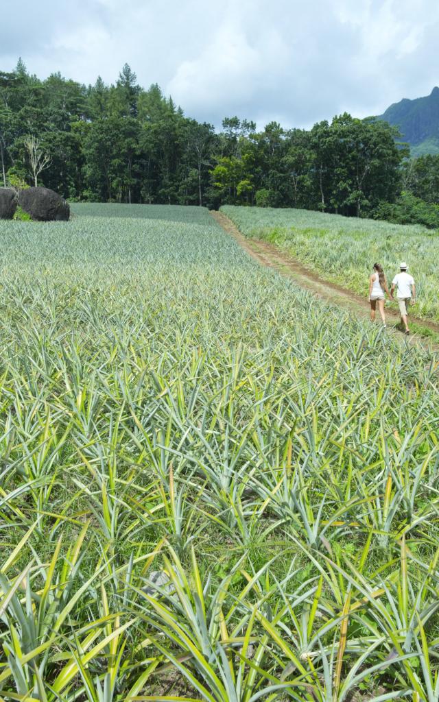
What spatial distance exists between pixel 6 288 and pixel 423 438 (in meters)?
7.66

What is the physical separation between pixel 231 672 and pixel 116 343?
12.3 feet

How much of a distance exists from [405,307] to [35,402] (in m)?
7.78

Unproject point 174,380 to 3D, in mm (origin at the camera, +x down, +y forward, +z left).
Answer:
(270, 4008, 416)

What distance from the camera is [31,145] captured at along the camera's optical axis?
46.1 meters

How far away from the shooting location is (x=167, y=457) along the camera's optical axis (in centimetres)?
294

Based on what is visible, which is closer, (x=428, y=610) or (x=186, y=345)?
(x=428, y=610)

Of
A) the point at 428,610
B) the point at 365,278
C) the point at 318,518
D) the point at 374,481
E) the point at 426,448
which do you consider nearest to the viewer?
the point at 428,610

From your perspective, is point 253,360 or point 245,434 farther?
point 253,360

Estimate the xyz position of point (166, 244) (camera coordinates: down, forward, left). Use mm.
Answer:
(-4628, 18781, 2306)

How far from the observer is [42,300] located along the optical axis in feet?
23.3

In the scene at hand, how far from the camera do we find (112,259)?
13.6 metres

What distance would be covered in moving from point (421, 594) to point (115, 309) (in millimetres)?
5923

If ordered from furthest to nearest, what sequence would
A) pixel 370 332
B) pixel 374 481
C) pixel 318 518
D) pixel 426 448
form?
pixel 370 332, pixel 426 448, pixel 374 481, pixel 318 518

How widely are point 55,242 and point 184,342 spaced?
592 inches

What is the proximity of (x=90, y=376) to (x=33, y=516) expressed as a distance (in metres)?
1.70

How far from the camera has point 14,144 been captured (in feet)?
200

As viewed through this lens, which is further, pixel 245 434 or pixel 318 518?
pixel 245 434

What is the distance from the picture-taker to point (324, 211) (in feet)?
215

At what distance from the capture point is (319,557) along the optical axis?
225 cm

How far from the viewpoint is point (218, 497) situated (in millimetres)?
2498

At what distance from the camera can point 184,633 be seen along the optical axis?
1.68 metres

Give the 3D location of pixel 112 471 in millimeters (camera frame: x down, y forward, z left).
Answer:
(712, 2545, 627)
